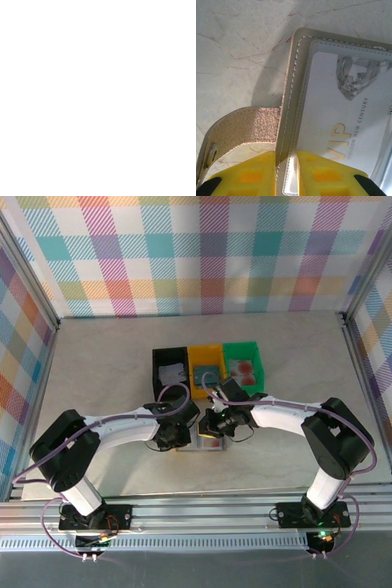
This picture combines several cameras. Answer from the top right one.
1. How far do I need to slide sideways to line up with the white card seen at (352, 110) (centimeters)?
Right by 3.6 centimeters
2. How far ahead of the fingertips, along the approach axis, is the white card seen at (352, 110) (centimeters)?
0.6 centimeters
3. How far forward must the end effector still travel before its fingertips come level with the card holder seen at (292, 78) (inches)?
0.4 inches
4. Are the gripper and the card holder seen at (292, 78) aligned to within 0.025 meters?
Nope
